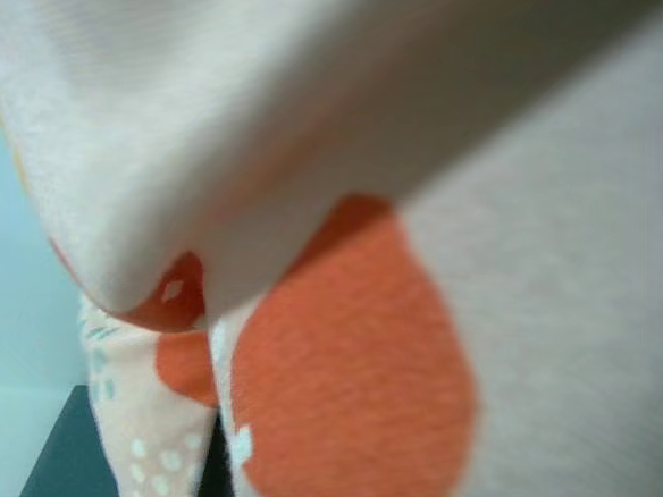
Q1. In this photo, does pixel (452,316) lie less than 6 centimeters from the point the shot was taken from?
a: Yes
b: No
A1. a

Q2. Pixel (316,380): less than 9.5 centimeters from camera?
a: No
b: Yes
A2. b

Q3. Estimate the real-world distance between pixel (452,316) and pixel (317,116). (in centimeters) No need to be exact.
A3. 2 centimeters

